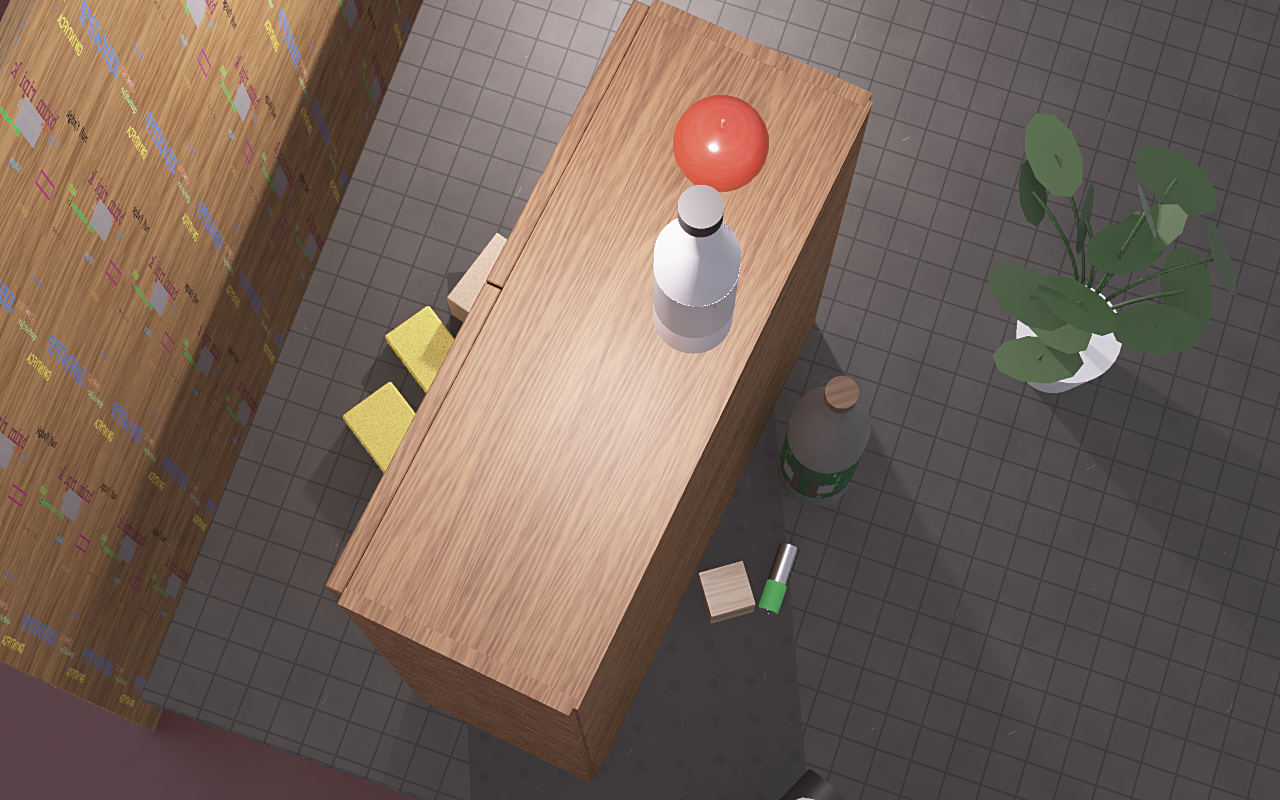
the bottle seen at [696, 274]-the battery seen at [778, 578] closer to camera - the bottle
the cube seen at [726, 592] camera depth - 6.6 feet
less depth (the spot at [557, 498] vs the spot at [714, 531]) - the spot at [557, 498]
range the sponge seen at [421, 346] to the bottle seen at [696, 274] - 2.5 feet
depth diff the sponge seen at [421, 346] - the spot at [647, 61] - 1.7 feet
